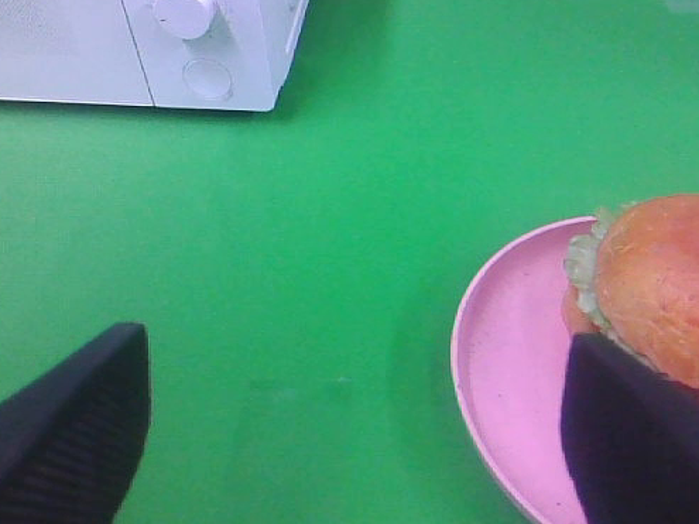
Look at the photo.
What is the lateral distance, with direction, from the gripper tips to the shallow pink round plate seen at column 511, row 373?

8.4 cm to the right

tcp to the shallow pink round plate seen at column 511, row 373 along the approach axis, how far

21.9 cm

